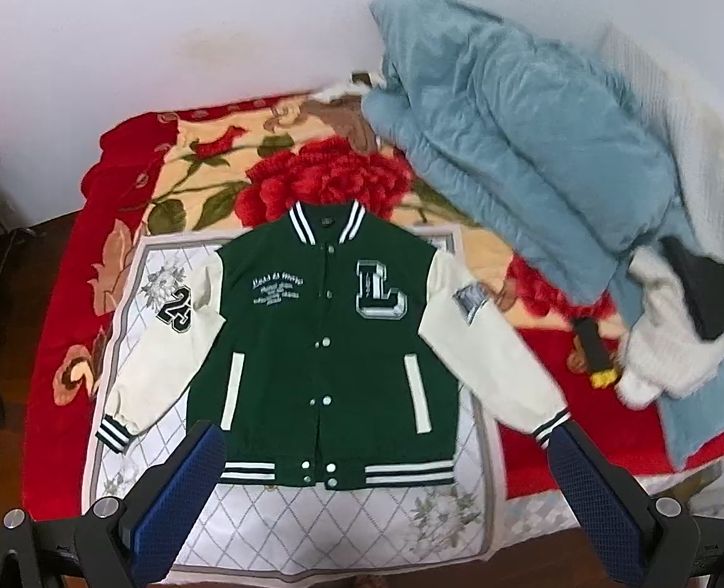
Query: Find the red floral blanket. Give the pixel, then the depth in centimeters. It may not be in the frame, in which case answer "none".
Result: (60, 289), 79.2 centimetres
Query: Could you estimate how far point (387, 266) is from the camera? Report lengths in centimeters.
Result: Approximately 80.8 centimetres.
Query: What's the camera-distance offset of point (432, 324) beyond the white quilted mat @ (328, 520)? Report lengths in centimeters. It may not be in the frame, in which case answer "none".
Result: Approximately 18.9 centimetres.
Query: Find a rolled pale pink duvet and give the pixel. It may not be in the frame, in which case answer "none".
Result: none
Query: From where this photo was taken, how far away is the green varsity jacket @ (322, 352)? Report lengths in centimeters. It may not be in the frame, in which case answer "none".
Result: Approximately 71.0 centimetres.
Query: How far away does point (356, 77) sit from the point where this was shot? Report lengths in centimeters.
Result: Approximately 113.7 centimetres.
